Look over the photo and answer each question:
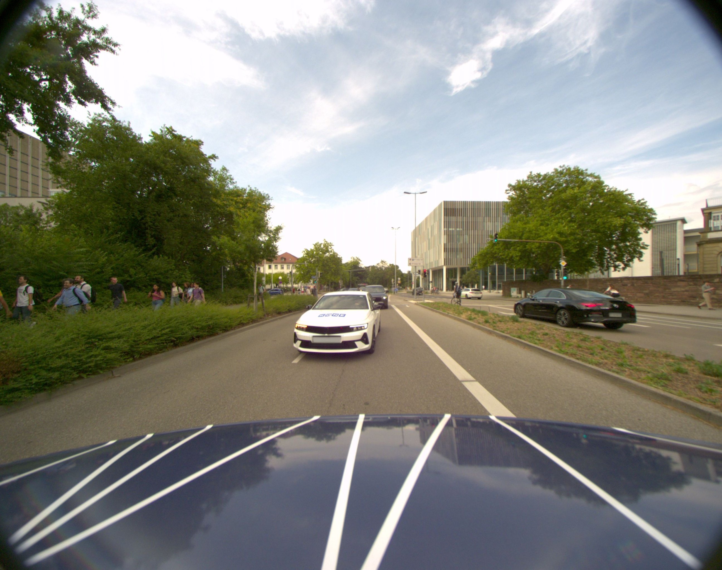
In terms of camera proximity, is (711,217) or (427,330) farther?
(711,217)

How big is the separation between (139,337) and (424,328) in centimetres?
829

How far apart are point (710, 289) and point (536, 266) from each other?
53.4ft

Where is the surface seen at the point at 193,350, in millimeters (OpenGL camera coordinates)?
(-4410, -1635, -6621)

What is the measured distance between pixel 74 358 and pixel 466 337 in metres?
8.82

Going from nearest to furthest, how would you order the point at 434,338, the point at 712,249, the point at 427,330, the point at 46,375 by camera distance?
the point at 46,375
the point at 434,338
the point at 427,330
the point at 712,249

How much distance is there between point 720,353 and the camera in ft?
20.3

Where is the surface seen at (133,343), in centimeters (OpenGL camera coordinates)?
(-465, -113, -515)

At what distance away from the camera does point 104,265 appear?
1134 centimetres

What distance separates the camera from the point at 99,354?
14.7 ft

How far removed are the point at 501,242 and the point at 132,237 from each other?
3325 cm

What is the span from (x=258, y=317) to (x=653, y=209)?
38181 mm

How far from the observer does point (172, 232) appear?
14114 millimetres

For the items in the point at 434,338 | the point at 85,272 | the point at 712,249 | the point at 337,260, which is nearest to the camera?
the point at 434,338

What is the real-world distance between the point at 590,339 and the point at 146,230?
22618mm

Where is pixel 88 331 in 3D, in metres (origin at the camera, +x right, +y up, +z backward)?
(-5.16, -0.81, -4.77)

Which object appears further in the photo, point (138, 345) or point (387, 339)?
point (387, 339)

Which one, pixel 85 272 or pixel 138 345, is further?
pixel 85 272

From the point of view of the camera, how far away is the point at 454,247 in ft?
255

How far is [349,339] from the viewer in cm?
534

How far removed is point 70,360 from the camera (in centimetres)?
399

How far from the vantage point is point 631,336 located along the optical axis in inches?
323

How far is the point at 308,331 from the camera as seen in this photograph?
526cm
